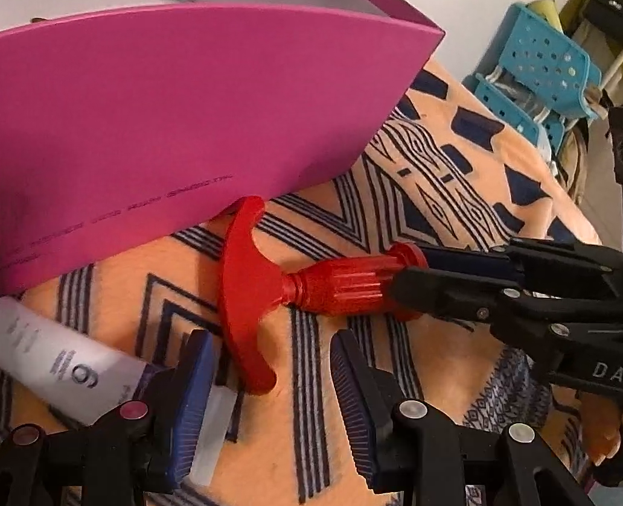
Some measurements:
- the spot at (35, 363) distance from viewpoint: 0.089 m
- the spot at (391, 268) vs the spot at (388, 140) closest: the spot at (391, 268)
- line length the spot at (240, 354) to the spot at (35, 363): 0.072 m
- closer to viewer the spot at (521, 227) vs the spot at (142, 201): the spot at (142, 201)
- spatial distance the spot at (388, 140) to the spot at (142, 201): 0.193 m
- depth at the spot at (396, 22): 0.121 m
